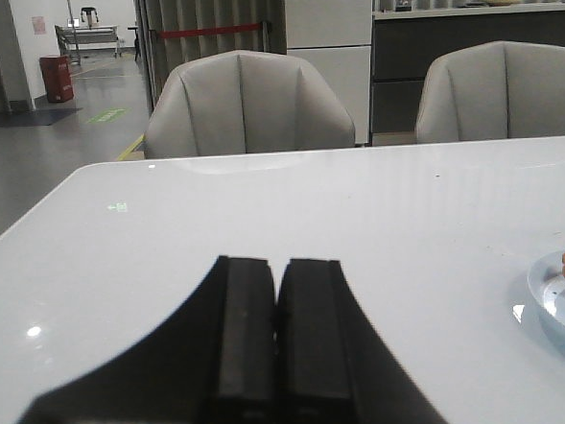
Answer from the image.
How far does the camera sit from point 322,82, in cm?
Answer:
114.3
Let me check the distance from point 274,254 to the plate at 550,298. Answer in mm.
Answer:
274
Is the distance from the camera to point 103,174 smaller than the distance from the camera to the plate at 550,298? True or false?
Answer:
False
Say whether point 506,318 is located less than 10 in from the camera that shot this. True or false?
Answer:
False
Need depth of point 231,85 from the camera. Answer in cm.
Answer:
115.1
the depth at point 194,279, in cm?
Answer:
50.1
